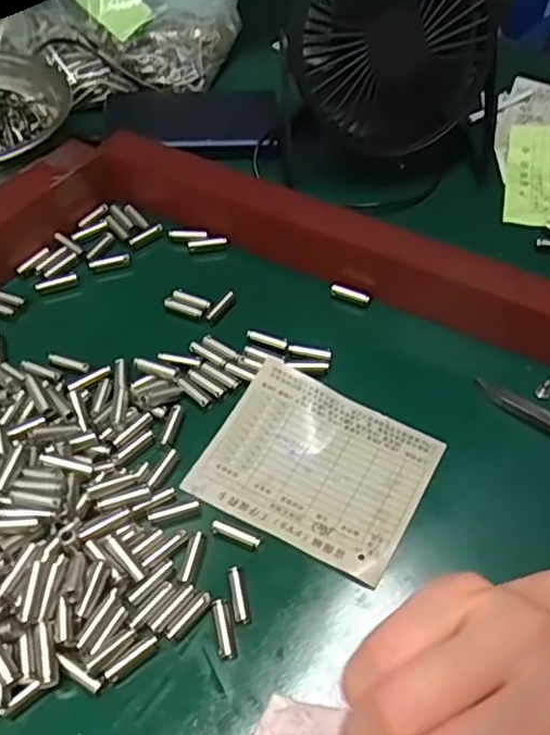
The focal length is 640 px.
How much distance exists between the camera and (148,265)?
1.374 feet

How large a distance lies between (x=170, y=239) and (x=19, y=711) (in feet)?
0.934

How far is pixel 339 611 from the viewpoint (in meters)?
0.279

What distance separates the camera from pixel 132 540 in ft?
0.954

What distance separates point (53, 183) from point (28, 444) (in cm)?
17.9

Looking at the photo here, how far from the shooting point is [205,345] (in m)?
0.369

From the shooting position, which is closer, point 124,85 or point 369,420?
point 369,420

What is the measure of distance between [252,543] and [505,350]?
0.612ft

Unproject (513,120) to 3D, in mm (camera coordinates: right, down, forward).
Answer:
(185, -189, 503)

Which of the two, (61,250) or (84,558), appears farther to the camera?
(61,250)

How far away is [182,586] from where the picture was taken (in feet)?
0.922

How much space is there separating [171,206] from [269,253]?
73 millimetres

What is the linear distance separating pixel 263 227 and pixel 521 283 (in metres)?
0.162

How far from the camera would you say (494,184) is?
1.502 feet

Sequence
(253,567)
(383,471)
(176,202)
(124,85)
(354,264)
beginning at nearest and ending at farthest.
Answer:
(253,567) → (383,471) → (354,264) → (176,202) → (124,85)

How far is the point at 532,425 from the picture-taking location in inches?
13.01

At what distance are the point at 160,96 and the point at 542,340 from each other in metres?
0.357

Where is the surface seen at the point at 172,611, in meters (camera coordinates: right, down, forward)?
(-0.045, 0.108, 0.274)

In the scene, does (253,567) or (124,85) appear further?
(124,85)

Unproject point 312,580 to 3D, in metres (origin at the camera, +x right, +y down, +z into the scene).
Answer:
(0.017, 0.099, 0.286)

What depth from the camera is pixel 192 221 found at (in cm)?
43.4

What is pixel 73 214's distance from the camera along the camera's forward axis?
1.437ft

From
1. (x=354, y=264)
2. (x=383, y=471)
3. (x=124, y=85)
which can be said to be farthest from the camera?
(x=124, y=85)
